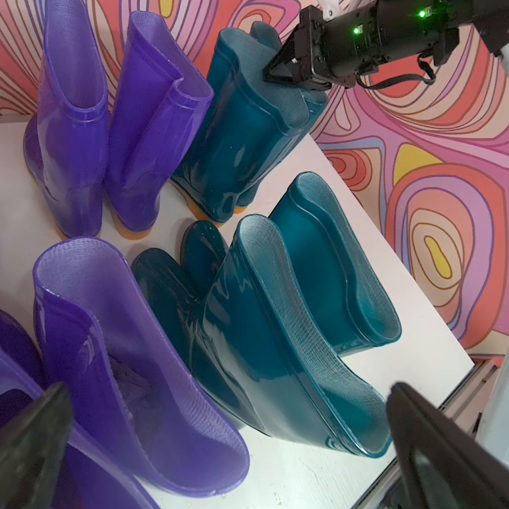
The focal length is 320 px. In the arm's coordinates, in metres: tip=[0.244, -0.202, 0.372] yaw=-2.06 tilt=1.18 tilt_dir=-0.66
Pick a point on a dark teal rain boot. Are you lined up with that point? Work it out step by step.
Dark teal rain boot: at (347, 300)
Going straight down, the gripper lands at: (103, 473)
Error right in the image ~ 0.165 m
Error up in the image ~ 0.112 m
Image right, in the arm's axes = (cos(yaw), sin(yaw)) = (cos(-2.06), sin(-2.06)) = (-0.470, -0.883)
Image up, in the arm's axes = (-sin(yaw), cos(yaw)) = (0.883, -0.470)
Move = error right * image right + error up * image up = 0.165 * (-0.470, -0.883) + 0.112 * (0.883, -0.470) = (0.021, -0.198) m
Target = tip + move = (0.244, -0.202) + (0.021, -0.198) = (0.265, -0.400) m
Length of the move = sqrt(0.021**2 + (-0.198)**2) = 0.199 m
Lined up (within 0.02 m)? 0.199 >= 0.02, so no
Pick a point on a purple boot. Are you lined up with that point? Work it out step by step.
Purple boot: at (67, 129)
Going straight down, the gripper lands at: (103, 473)
Error right in the image ~ -0.105 m
Error up in the image ~ 0.218 m
Image right, in the arm's axes = (cos(yaw), sin(yaw)) = (cos(-2.06), sin(-2.06)) = (-0.470, -0.883)
Image up, in the arm's axes = (-sin(yaw), cos(yaw)) = (0.883, -0.470)
Move = error right * image right + error up * image up = -0.105 * (-0.470, -0.883) + 0.218 * (0.883, -0.470) = (0.242, -0.010) m
Target = tip + move = (0.244, -0.202) + (0.242, -0.010) = (0.486, -0.212) m
Length of the move = sqrt(0.242**2 + (-0.010)**2) = 0.242 m
Lined up (within 0.02 m)? 0.242 >= 0.02, so no
